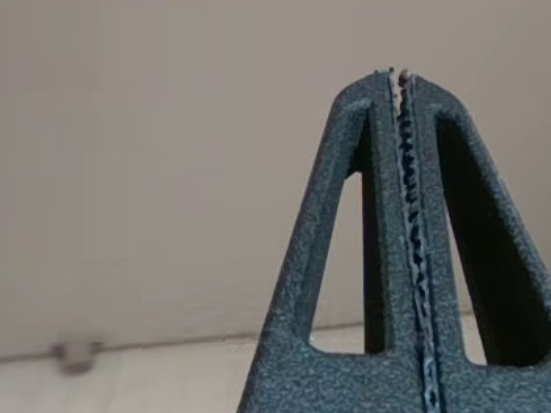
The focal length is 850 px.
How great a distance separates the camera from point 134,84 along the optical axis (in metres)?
0.668

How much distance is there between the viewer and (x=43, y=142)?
2.282 feet

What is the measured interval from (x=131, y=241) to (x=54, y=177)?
107mm

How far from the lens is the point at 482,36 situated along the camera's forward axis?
0.684m

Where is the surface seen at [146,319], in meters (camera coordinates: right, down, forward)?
(-0.131, 0.114, 0.890)

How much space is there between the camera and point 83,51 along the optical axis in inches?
25.10

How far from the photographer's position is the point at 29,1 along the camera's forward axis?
1.970 feet

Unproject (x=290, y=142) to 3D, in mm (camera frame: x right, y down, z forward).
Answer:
(15, -57, 739)

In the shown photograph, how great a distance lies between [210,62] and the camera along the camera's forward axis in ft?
2.172

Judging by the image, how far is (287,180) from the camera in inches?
30.34

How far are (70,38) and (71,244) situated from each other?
0.227 m

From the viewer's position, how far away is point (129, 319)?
2.902 feet

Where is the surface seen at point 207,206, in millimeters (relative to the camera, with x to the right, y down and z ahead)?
(-60, -1, 781)

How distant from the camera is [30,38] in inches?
24.53
